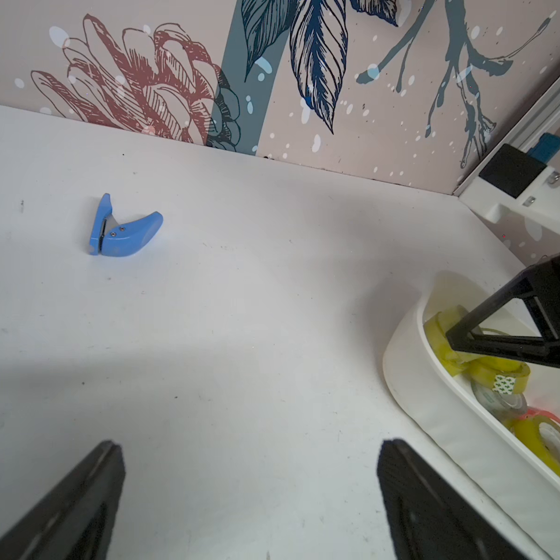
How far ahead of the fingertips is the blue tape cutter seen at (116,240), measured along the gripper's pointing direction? 17.5 cm
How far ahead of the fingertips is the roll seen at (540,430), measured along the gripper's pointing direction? 13.3 cm
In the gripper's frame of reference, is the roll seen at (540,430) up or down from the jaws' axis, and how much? 16.2 cm down
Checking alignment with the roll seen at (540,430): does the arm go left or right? right
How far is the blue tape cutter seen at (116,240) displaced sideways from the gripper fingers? 10.9 cm to the left
